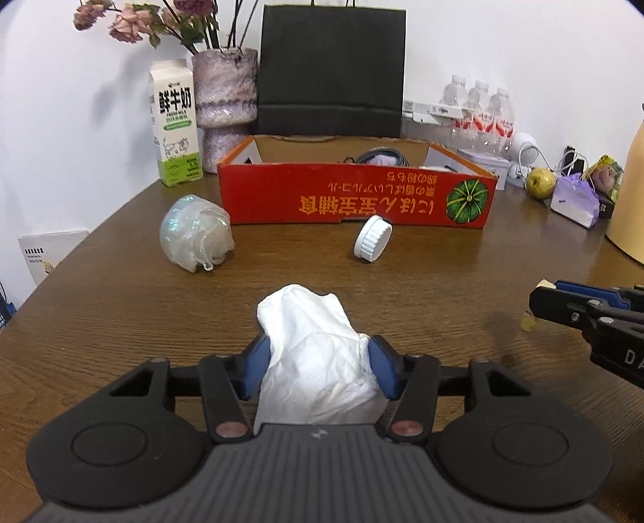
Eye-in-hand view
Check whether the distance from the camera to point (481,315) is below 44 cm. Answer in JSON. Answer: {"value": true}
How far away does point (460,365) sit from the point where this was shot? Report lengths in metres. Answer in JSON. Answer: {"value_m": 0.170}
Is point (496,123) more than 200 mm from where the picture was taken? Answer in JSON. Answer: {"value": true}
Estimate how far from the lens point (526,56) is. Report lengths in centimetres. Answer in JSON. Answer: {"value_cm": 46.5}
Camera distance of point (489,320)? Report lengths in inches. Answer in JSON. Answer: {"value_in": 8.1}
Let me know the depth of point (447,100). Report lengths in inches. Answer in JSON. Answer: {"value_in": 21.4}
